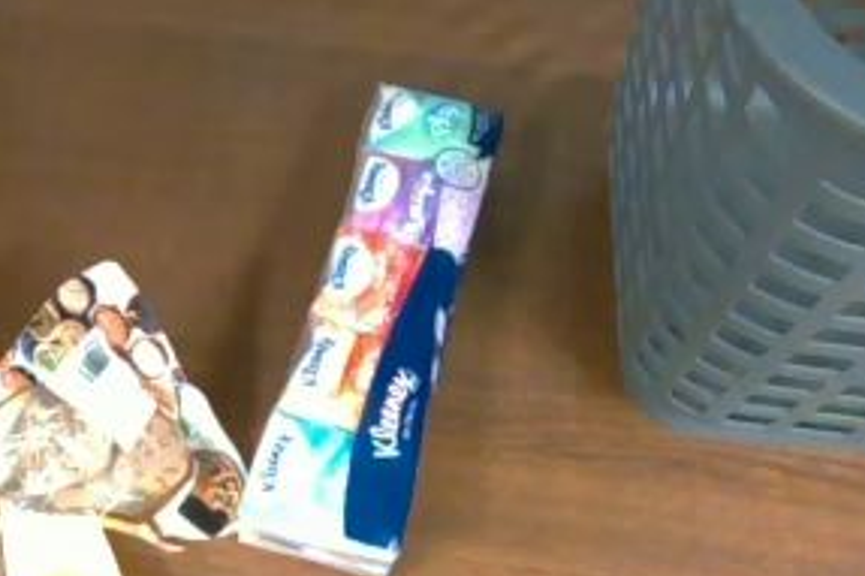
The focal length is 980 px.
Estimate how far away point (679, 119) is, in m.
0.39
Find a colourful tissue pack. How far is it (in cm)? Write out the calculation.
Location: (336, 459)
Endpoints: (312, 311), (443, 346)
Size in pixels = √((443 - 312)² + (346 - 311)²) = 136 px
Real size ≈ 6.5 cm
Depth = focal length × real size / size in pixels = 980 × 6.5 / 136 = 46.8 cm
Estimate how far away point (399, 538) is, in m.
0.43
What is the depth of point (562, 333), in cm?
53.8
